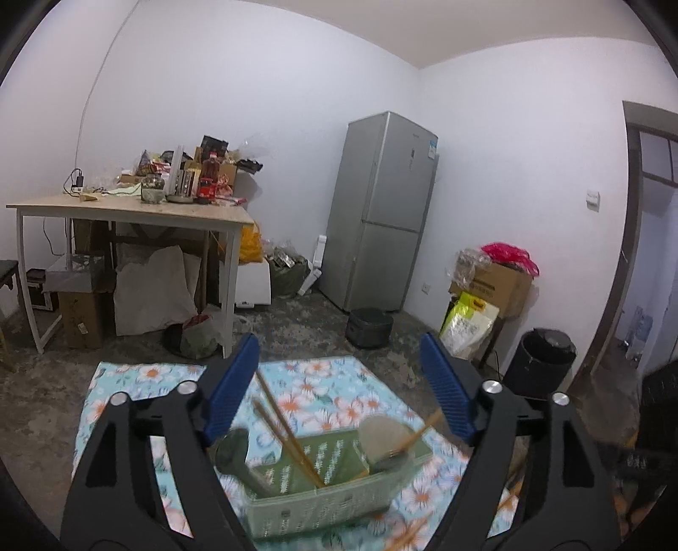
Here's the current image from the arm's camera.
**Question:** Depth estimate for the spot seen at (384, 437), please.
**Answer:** 0.19 m

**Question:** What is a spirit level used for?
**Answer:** It is used to check whether a surface is perfectly horizontal or vertical.

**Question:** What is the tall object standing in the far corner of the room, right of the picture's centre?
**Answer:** A grey two-door refrigerator

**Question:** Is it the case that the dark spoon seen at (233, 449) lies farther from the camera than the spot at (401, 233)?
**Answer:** nope

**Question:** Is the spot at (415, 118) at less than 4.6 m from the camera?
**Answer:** yep

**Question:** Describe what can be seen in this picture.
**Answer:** Two dark gripper fingers with blue pads reach over a green basket of utensils on a floral tablecloth, in a white-walled room with a cluttered table, a grey fridge and some boxes.

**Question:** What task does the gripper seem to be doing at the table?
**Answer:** It seems to be handling the utensils in or around a green plastic basket.

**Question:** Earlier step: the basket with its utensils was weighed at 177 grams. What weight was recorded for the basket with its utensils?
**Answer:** The recorded weight was 177 grams.

